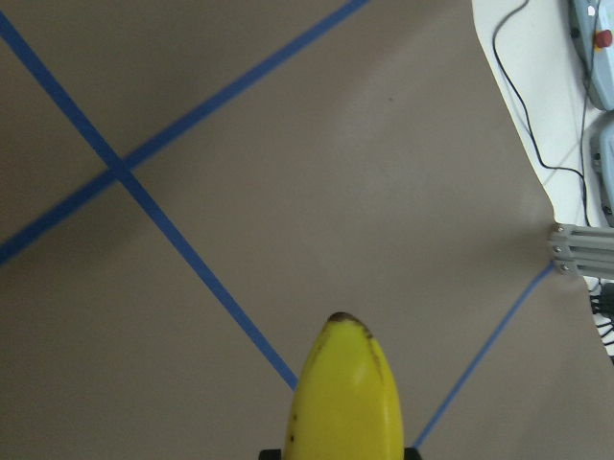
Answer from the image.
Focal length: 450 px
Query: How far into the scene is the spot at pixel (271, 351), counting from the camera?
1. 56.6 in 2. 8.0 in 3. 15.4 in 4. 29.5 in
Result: 3
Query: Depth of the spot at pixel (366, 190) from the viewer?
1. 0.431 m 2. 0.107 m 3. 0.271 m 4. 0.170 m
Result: 1
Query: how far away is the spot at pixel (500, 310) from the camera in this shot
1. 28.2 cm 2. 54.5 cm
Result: 2
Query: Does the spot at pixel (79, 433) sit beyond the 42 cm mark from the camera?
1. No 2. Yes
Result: 1
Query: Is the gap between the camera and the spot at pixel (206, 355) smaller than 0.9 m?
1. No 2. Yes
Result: 2
